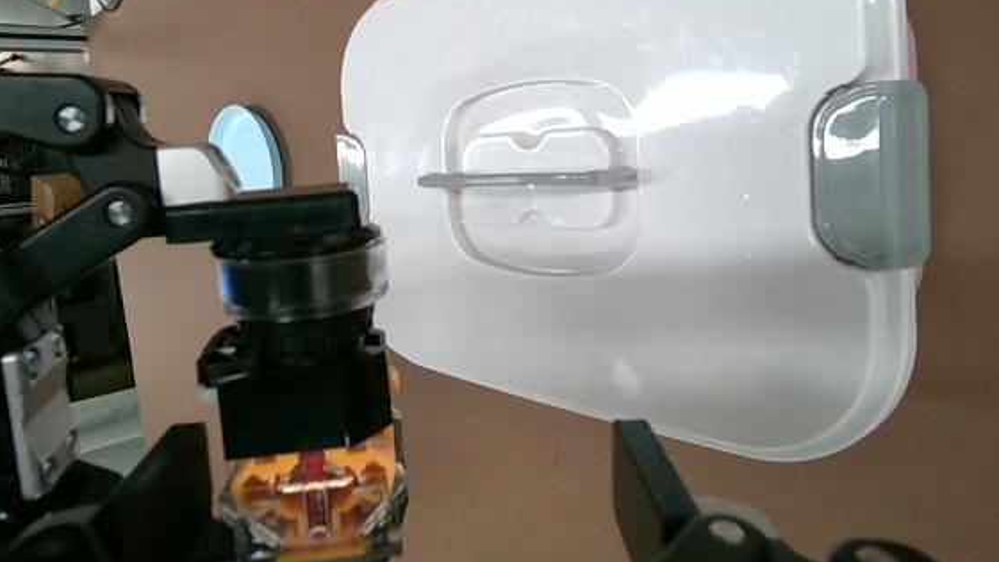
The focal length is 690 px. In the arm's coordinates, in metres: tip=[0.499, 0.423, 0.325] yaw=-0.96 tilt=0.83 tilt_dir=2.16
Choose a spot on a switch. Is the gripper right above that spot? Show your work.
Switch: at (302, 421)
Going straight down, the gripper lands at: (410, 434)
Offset right in the image ≈ 0.011 m, ignoring height (the point only appears left of the landing spot because of the viewpoint)
Offset up in the image ≈ 0.018 m
Image right, in the arm's axes = (cos(yaw), sin(yaw)) = (cos(-0.96), sin(-0.96)) = (0.574, -0.819)
Image up, in the arm's axes = (-sin(yaw), cos(yaw)) = (0.819, 0.574)
Move = offset right × image right + offset up × image up = 0.011 × (0.574, -0.819) + 0.018 × (0.819, 0.574) = (0.021, 0.001) m
Target = tip + move = (0.499, 0.423) + (0.021, 0.001) = (0.520, 0.424) m
Distance to move = √(0.021² + 0.001²) = 0.021 m
Lined up (within 0.02 m)? 0.021 ≥ 0.02, so no
